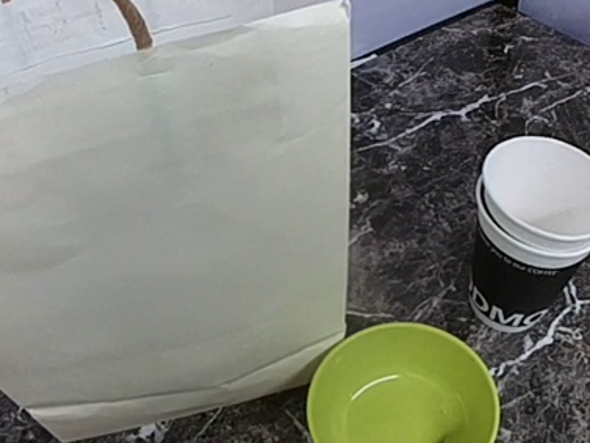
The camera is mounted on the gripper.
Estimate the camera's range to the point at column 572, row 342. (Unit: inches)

about 14.3 inches

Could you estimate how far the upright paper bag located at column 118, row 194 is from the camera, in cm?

about 19.2 centimetres

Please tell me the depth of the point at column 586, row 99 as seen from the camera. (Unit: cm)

about 56.5 centimetres

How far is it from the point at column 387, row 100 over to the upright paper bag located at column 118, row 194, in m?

about 0.438 metres

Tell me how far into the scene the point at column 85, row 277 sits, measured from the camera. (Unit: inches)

about 8.6 inches

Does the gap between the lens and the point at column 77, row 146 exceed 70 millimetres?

yep

